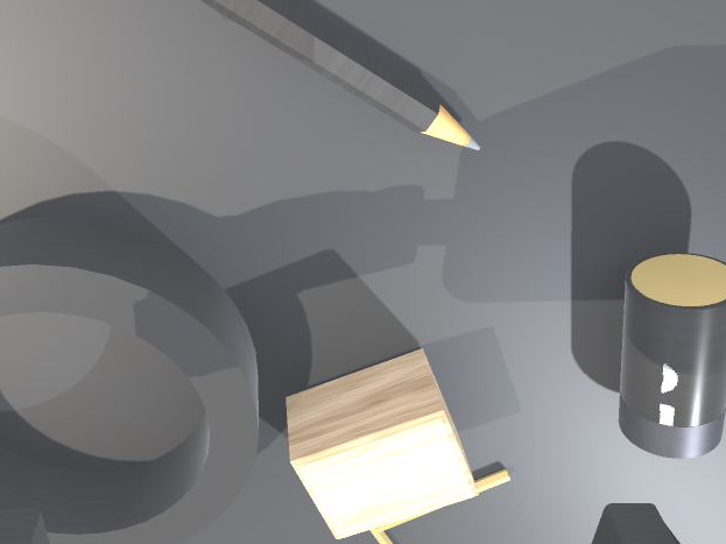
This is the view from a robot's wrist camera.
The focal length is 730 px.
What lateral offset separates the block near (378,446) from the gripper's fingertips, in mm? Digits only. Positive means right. +18
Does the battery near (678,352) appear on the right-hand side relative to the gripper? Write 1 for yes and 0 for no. 1
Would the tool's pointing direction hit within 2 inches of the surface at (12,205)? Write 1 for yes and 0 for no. 0
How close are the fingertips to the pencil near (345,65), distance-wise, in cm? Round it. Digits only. 10
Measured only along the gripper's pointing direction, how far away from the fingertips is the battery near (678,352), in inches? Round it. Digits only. 2
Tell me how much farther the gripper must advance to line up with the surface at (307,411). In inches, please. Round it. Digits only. 2
